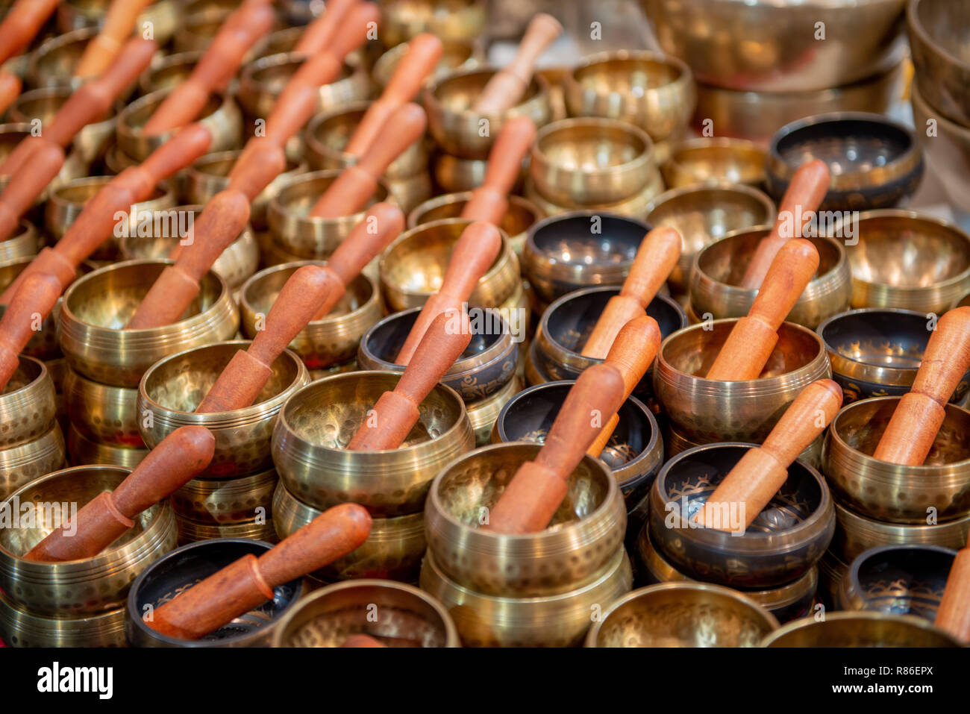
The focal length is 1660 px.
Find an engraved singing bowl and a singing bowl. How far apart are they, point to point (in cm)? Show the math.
Engraved singing bowl: at (364, 471), depth ≈ 82.3 cm
Singing bowl: at (527, 611), depth ≈ 77.9 cm
Gap in the image plane ≈ 10.2 cm
Depth gap = 82.3 − 77.9 = 4.4 cm
Distance = √(gap in the image plane² + depth gap²) = √(10.2² + 4.4²) = 11.1 cm
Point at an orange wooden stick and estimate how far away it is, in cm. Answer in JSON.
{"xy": [261, 574], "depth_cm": 80.2}
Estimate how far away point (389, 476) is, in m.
0.824
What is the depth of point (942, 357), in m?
0.872
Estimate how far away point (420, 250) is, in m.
1.113
